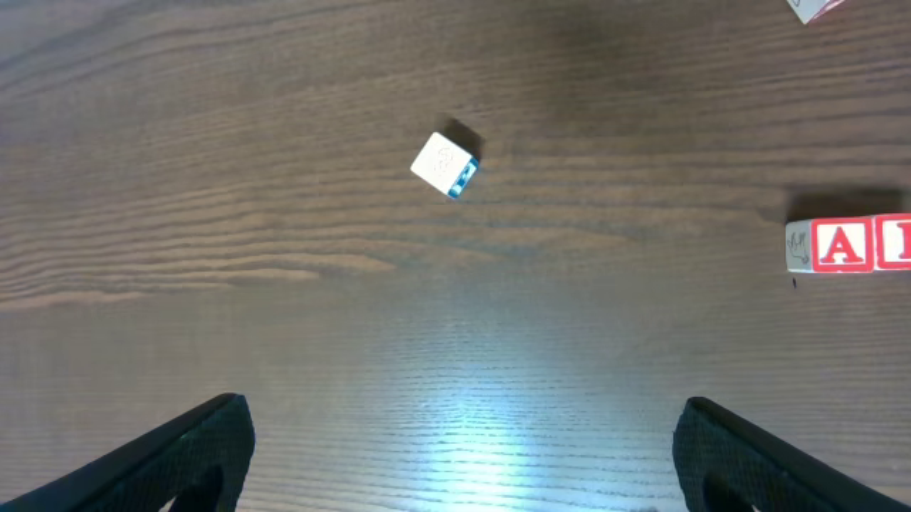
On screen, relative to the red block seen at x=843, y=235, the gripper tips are lower.
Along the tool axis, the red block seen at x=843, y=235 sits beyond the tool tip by 15.8 centimetres.
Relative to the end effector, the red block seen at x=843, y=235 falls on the right.
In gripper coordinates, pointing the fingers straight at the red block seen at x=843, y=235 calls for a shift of 20.9 centimetres to the right and 2.6 centimetres down.
